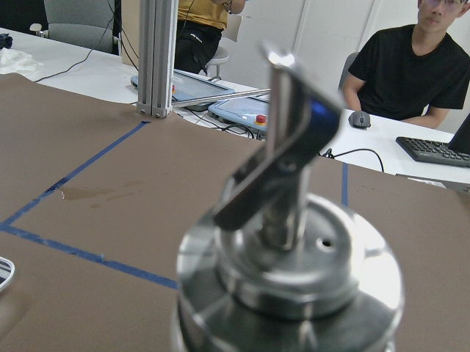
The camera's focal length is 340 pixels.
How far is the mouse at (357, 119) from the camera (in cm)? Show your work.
Actual span ≈ 6.8 cm
Edge pixels: (348, 119), (369, 119)
Span in pixels = 369 − 348 = 21 px
Depth = focal length × actual span / span in pixels = 340 × 6.8 / 21 = 110.1 cm
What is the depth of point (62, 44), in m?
1.456
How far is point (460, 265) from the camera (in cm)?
45.7
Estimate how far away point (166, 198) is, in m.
0.482
